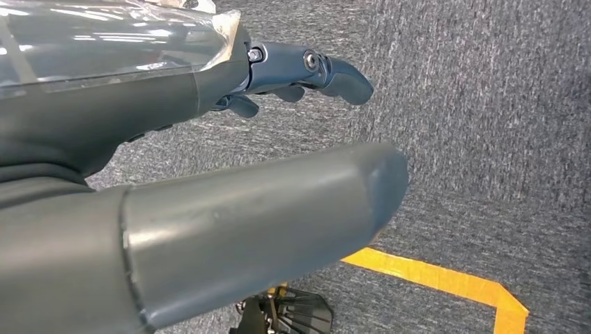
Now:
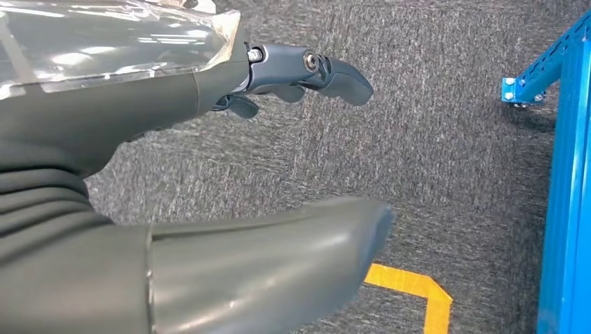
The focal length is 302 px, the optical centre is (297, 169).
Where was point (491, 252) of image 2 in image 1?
[583, 260]
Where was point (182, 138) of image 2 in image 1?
[234, 134]
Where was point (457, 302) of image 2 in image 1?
[535, 315]
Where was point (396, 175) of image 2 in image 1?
[457, 167]
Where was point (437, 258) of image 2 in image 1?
[508, 263]
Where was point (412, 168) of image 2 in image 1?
[478, 159]
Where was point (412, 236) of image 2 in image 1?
[477, 236]
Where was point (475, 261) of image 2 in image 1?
[560, 269]
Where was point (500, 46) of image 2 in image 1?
out of view
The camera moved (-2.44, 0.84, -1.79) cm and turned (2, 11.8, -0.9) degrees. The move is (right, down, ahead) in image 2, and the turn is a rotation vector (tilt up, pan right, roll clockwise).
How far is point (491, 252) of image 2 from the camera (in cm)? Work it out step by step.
Match in image 1: (583, 260)
Lens distortion: small
With the camera's turn undone = (583, 260) rotated by (-2, -11.8, 0.9) degrees = (484, 261)
Disparity in y = 261 - 252 = 9 px, too small to triangulate
Depth ≈ 53.2 cm
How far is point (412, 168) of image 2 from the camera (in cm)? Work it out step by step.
Match in image 1: (478, 159)
Lens distortion: small
With the camera's turn undone = (478, 159) rotated by (-2, -11.8, 0.9) degrees = (402, 172)
Disparity in x = 402 - 412 = -10 px
Pixels from centre = 402 - 297 = 105 px
Depth = (focal length · move right - pixels from centre · move ahead) / disparity = (302 · (-2.44) - 105 · (-1.79)) / (-10) = (-736.88 - (-187.95)) / (-10) = -548.93 / (-10) = 54.9 cm
